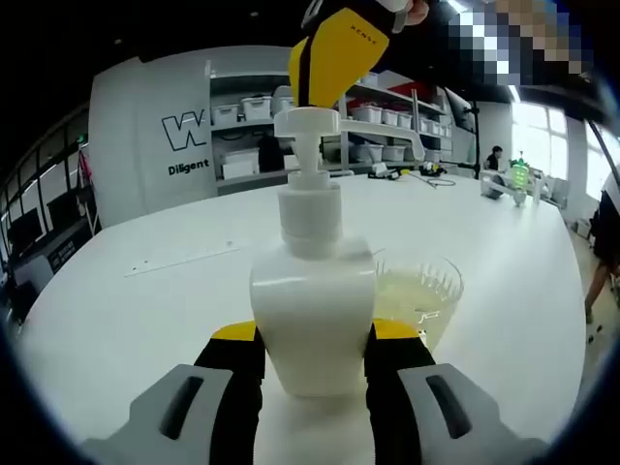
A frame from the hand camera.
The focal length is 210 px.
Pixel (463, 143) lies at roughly 3.13 m from the camera.
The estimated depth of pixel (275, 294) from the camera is 0.08 m.
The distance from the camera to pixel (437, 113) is 2.97 m.
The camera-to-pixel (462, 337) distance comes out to 0.16 m.
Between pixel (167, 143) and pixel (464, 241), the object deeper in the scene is pixel (167, 143).
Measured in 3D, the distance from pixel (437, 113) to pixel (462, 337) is 4.35 m.
